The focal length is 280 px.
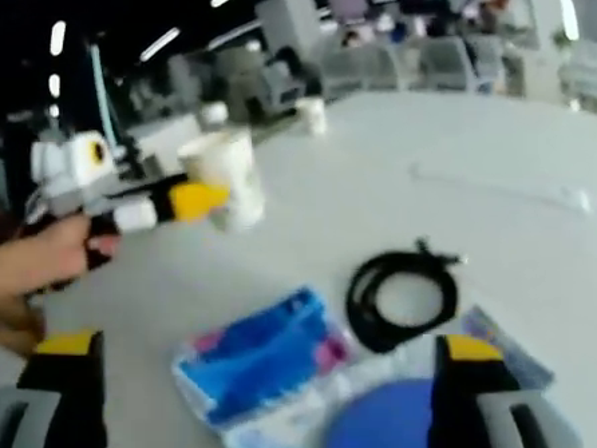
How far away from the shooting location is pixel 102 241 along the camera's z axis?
231mm

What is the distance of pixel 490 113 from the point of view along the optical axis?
565 mm

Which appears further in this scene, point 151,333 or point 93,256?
point 151,333

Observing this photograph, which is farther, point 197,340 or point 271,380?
point 197,340

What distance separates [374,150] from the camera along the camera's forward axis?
0.526m

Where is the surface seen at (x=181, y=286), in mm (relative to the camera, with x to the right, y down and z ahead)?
(-145, 81, 329)

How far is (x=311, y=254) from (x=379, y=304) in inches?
4.28

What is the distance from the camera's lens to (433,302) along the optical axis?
0.755 ft

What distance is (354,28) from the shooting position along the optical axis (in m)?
2.499

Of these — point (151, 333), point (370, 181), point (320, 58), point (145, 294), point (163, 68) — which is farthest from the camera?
point (163, 68)

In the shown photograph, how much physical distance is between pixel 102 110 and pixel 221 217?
1.381 ft

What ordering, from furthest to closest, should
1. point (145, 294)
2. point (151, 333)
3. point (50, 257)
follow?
point (145, 294)
point (151, 333)
point (50, 257)

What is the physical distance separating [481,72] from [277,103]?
6.977 feet

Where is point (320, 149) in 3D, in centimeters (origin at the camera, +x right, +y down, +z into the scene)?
(4.9, -16.0, 59.6)

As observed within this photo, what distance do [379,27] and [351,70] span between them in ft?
3.869

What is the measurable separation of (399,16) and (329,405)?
3.543 metres

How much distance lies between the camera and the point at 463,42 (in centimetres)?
148.8

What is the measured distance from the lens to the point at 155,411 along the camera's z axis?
0.190m

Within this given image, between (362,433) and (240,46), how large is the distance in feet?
18.284

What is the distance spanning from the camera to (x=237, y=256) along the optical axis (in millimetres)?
358

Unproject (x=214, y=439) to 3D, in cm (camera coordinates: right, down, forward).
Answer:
(-5.8, 16.8, 16.7)

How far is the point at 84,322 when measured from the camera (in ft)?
0.978

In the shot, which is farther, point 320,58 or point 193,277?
point 320,58
